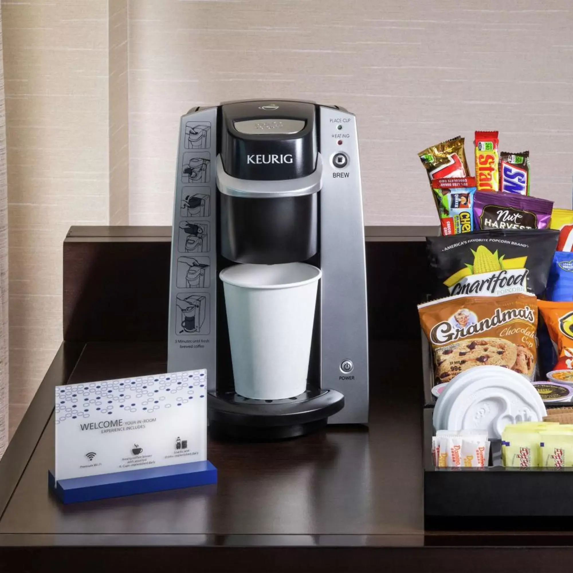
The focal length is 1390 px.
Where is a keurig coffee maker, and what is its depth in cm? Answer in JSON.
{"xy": [263, 236], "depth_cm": 116.8}
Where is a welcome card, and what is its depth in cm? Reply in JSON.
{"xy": [130, 424], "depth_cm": 110.0}
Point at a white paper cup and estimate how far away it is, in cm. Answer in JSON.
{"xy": [270, 326], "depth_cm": 116.4}
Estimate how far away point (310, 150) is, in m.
1.187
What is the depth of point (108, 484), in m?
1.081
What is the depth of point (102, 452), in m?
1.093
